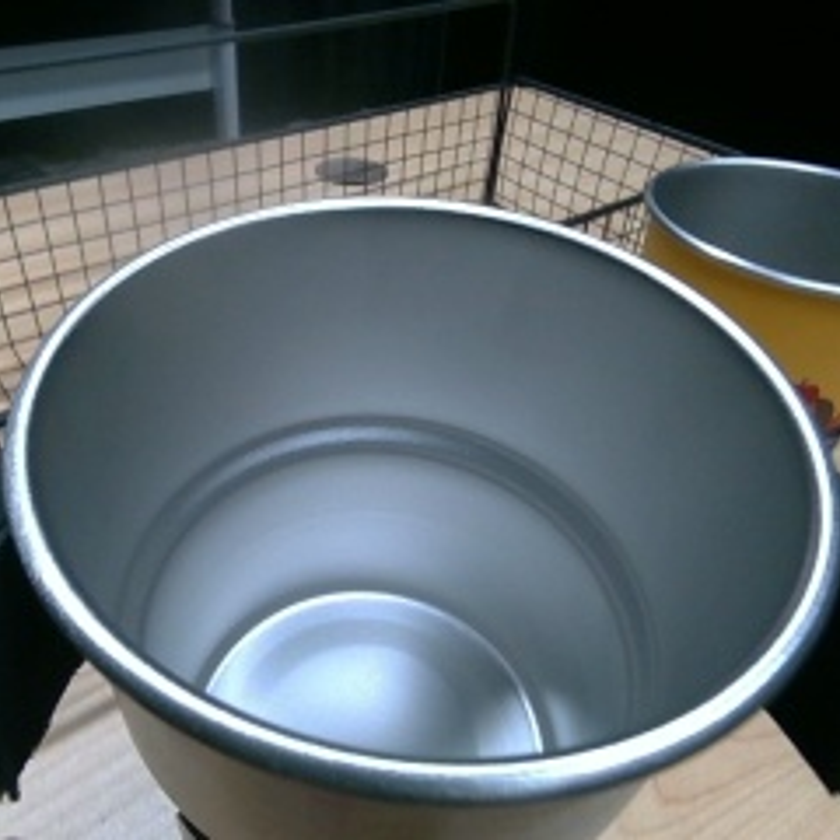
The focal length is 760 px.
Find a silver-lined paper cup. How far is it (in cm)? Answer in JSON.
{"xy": [421, 526], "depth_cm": 11.8}
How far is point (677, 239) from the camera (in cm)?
19.9
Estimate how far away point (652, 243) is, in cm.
21.4
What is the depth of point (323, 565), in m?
0.123
